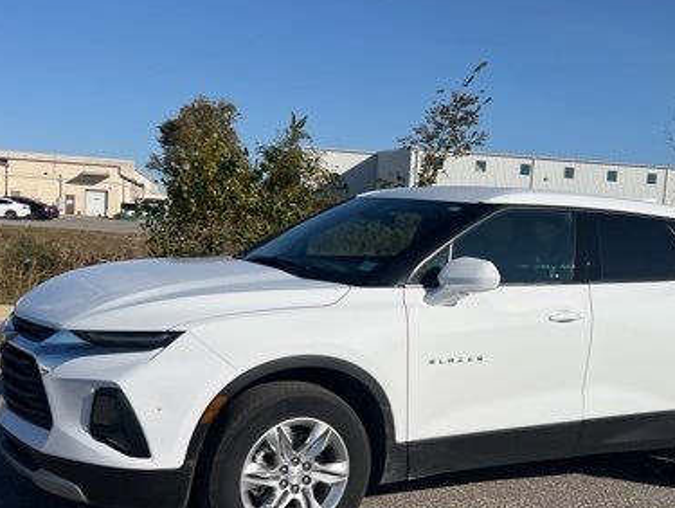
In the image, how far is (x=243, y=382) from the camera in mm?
4232

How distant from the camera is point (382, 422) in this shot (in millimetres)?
4564

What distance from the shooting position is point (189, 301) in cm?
433

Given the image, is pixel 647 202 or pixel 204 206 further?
pixel 204 206

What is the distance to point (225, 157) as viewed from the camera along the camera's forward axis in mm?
13608

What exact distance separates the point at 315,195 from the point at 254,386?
10.6 m

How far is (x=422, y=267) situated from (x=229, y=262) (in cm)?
121

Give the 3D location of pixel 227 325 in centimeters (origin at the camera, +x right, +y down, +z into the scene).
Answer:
(-47, 31, 425)

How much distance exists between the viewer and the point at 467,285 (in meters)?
4.60

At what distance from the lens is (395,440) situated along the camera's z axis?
4.60m

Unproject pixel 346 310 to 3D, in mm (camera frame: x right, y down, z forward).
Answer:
(42, 263, 4501)

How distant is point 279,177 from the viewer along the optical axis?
13922 mm

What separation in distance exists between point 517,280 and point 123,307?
2017 mm

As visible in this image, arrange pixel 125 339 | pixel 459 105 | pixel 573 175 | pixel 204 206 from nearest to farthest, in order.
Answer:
pixel 125 339
pixel 204 206
pixel 459 105
pixel 573 175

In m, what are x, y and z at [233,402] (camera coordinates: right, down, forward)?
(-0.46, 0.65, 4.27)

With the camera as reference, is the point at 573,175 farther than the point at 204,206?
Yes

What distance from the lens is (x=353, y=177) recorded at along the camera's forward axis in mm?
76811

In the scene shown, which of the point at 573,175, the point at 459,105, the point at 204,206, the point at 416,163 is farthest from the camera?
the point at 573,175

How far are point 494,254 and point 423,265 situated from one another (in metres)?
0.46

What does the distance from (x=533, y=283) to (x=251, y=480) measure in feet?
5.97

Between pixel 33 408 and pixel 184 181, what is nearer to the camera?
pixel 33 408

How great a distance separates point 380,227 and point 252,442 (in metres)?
1.65

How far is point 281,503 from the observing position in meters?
4.38
